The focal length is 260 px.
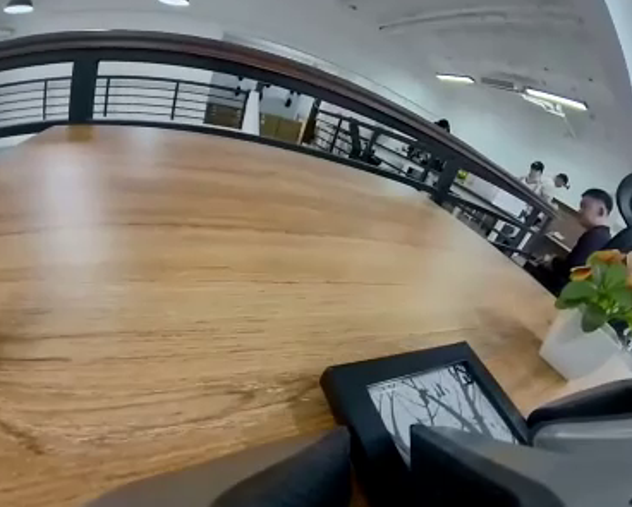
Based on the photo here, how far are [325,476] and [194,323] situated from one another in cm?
10.7

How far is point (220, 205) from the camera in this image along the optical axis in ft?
0.916

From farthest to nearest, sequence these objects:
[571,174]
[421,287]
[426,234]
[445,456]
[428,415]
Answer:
[571,174]
[426,234]
[421,287]
[428,415]
[445,456]

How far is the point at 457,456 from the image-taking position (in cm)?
5.5

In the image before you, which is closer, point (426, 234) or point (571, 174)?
point (426, 234)

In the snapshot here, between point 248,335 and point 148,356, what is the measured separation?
0.172 ft

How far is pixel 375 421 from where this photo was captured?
0.316 feet

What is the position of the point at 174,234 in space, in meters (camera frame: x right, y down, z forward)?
(-0.116, -0.018, 0.211)

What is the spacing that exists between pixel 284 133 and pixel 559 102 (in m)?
5.049

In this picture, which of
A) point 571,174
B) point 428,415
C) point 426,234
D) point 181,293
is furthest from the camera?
point 571,174

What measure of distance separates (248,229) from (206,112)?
575.5cm

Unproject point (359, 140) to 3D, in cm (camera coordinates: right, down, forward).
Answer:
(64.5, -184.2, 408.5)

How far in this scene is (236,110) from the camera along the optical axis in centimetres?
500.3

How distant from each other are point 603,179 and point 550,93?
1693mm

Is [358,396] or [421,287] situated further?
[421,287]

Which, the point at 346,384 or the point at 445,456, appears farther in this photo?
the point at 346,384

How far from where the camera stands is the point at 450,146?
906 millimetres

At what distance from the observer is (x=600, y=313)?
0.138 meters

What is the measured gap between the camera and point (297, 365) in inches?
5.20

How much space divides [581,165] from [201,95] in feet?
22.529

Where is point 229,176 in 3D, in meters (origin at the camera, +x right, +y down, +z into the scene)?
(-0.121, -0.108, 0.367)

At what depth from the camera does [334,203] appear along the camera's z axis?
392 millimetres

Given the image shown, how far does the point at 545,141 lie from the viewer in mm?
3459
